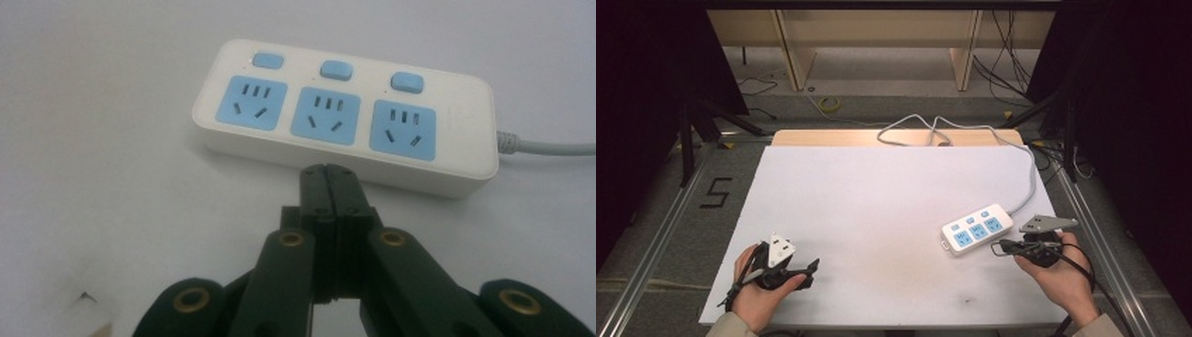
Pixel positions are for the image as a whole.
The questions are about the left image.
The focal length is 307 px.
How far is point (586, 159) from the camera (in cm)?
19.3
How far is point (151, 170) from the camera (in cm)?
18.6
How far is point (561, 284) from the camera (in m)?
0.160
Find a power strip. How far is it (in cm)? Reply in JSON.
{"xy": [343, 117], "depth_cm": 16.8}
